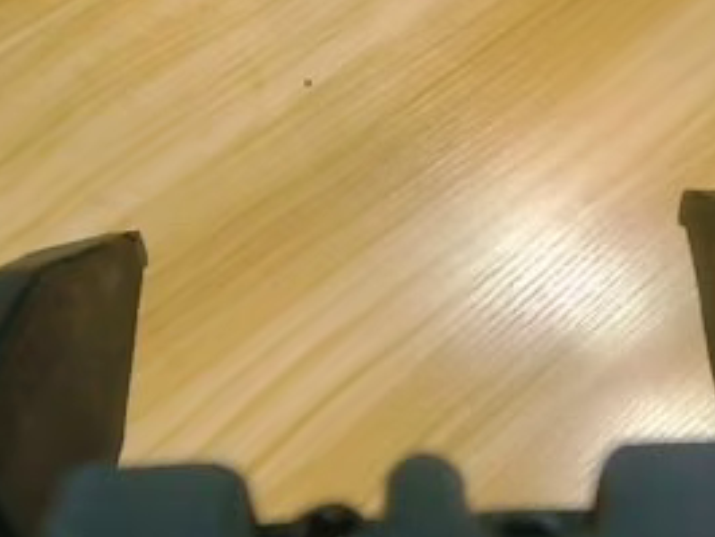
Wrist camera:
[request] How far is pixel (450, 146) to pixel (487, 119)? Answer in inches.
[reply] Approx. 0.9 in
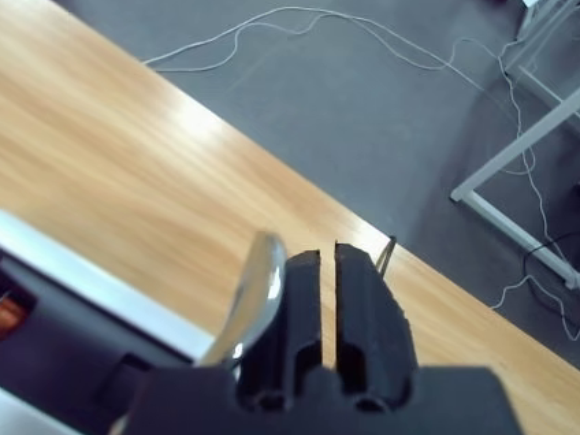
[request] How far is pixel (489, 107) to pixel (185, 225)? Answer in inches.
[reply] Approx. 91.7 in
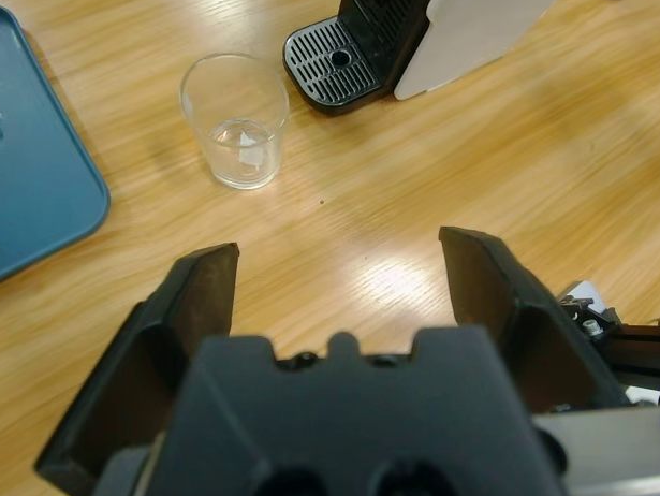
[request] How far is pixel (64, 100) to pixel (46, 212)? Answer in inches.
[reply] Approx. 4.0 in
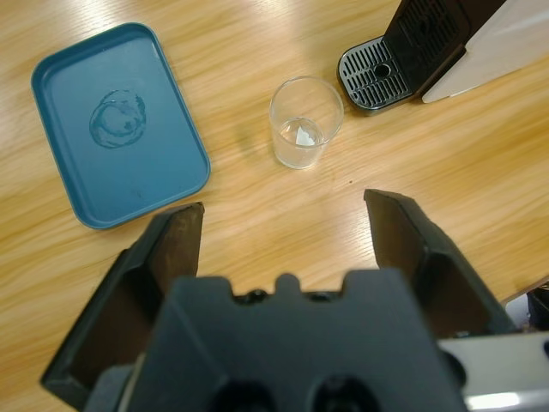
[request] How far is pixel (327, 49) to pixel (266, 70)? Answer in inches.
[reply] Approx. 3.4 in
